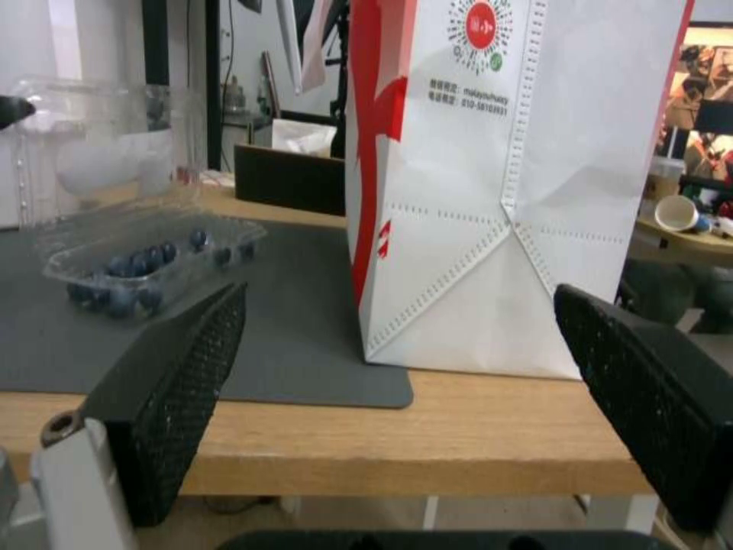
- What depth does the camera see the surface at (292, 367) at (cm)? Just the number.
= 27.5
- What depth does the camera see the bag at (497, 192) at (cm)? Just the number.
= 26.1
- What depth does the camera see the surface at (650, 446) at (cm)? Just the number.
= 8.0
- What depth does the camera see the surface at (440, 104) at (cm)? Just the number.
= 24.5
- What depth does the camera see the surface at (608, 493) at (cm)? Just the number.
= 22.8
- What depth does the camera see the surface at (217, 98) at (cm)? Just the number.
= 134.8
